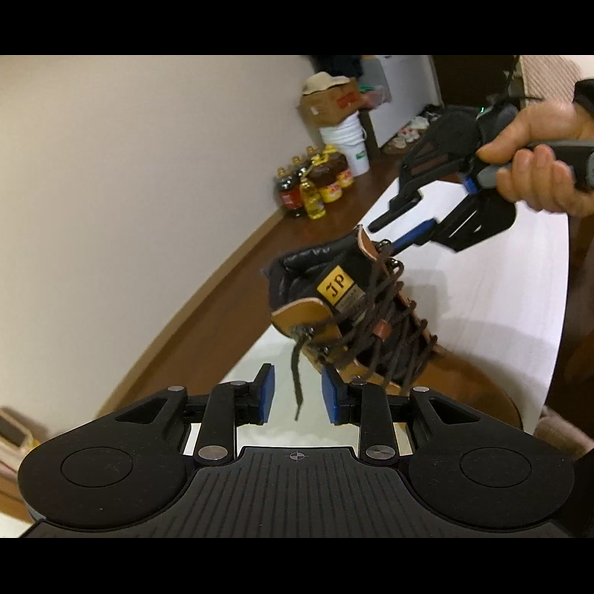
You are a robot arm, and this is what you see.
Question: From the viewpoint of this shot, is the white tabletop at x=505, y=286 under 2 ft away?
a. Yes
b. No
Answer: a

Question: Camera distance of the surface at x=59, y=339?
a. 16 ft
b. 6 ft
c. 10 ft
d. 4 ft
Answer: d

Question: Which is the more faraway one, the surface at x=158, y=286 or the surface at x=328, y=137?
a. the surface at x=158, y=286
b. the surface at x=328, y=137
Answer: b

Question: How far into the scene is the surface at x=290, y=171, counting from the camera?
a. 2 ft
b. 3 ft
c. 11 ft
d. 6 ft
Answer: d

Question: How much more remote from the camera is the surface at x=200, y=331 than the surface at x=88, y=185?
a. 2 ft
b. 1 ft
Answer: a

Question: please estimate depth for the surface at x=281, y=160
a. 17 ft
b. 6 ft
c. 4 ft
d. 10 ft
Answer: b

